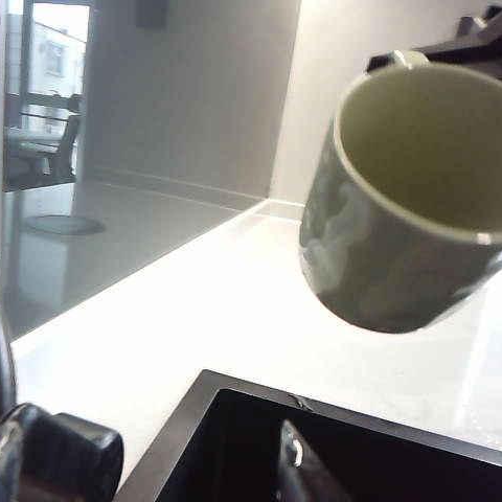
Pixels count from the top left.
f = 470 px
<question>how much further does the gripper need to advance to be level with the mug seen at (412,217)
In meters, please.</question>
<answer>Ignoring sideways offset, the mug seen at (412,217) is ahead of the fingertips along the approach axis by 0.097 m.</answer>
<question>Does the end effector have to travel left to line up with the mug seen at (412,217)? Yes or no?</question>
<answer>no</answer>
